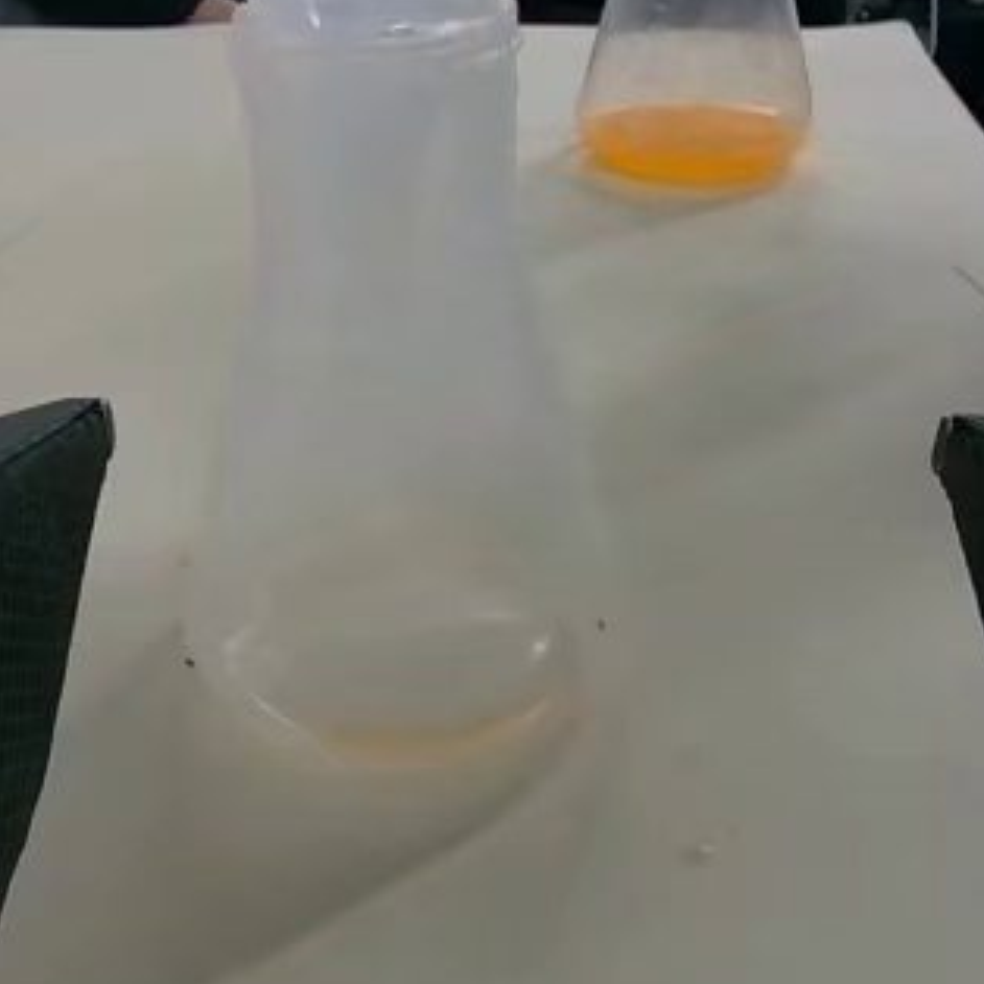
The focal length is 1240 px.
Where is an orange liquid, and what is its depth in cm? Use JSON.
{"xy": [690, 145], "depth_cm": 50.5}
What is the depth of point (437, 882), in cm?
21.3
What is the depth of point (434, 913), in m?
0.21
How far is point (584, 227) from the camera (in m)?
0.50
